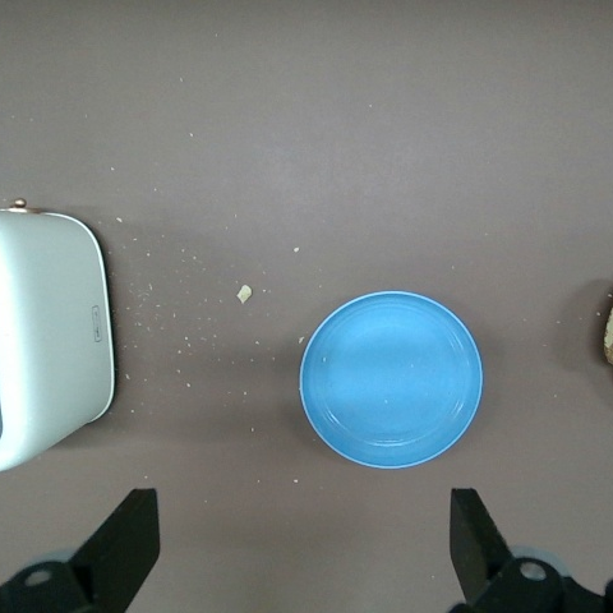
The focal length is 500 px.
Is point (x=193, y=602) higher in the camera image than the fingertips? No.
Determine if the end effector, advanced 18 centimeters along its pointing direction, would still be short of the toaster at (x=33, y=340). yes
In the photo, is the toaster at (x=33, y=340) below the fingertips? No.
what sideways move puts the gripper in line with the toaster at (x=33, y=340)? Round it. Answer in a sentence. To line the gripper up with the toaster at (x=33, y=340), it needs to move 24 centimeters left.
